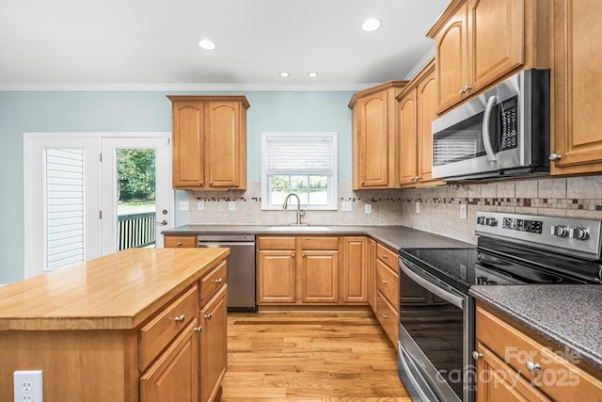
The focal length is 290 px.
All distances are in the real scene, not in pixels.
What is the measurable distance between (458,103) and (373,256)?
1681 millimetres

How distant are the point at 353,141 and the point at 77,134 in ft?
11.5

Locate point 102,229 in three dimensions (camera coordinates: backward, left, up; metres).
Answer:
(-3.70, 2.52, -0.36)

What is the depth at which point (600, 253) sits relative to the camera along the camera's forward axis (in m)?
1.15

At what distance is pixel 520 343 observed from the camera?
87 cm

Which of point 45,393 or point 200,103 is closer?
point 45,393

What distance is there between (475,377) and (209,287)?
4.14 ft

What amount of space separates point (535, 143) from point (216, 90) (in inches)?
136

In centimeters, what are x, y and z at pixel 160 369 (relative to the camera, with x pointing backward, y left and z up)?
(-99, 48, -57)

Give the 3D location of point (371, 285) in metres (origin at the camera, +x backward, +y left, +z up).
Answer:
(-3.04, -0.73, -0.89)

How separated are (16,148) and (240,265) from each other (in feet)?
11.0

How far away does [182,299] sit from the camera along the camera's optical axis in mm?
1209

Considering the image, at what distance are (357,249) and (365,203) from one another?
81 cm

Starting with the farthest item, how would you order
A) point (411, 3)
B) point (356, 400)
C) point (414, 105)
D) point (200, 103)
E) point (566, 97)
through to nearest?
point (200, 103)
point (414, 105)
point (411, 3)
point (356, 400)
point (566, 97)

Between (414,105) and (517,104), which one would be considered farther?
(414,105)

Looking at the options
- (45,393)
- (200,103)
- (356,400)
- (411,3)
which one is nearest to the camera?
(45,393)

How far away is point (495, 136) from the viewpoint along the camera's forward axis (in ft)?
4.47

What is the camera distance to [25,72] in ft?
11.1

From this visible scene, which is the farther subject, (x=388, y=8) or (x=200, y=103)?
(x=200, y=103)

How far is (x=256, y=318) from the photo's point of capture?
3.04 meters

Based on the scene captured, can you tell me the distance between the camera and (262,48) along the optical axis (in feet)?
9.31

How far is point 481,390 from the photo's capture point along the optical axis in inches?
43.0

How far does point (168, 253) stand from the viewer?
70.9 inches
